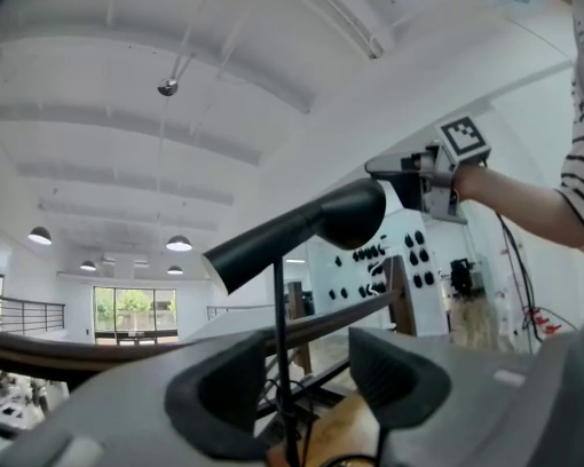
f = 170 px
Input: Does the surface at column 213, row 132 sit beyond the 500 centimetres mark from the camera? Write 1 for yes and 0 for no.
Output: 0
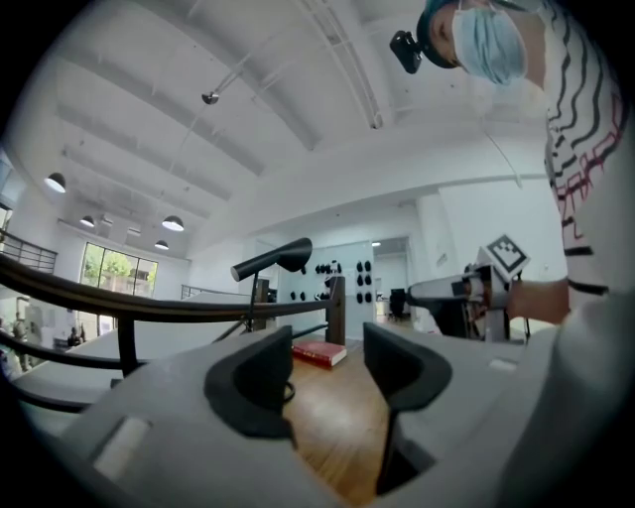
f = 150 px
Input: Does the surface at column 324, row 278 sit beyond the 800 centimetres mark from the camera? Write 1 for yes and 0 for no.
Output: 0
